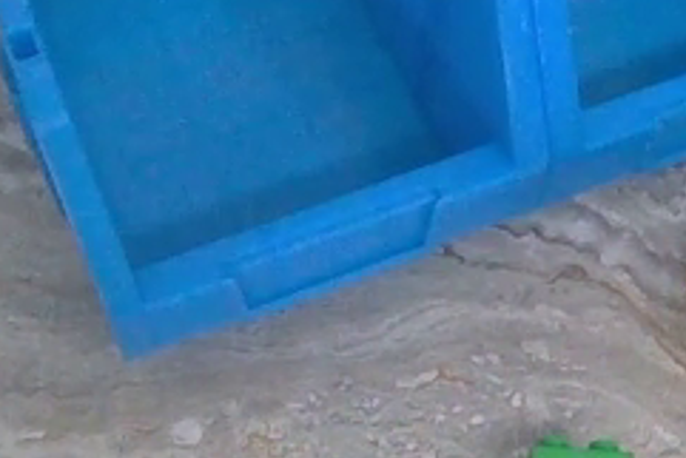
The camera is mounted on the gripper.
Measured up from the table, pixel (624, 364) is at 0.000 m.
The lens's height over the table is 0.368 m.
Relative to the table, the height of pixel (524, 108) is 0.074 m.
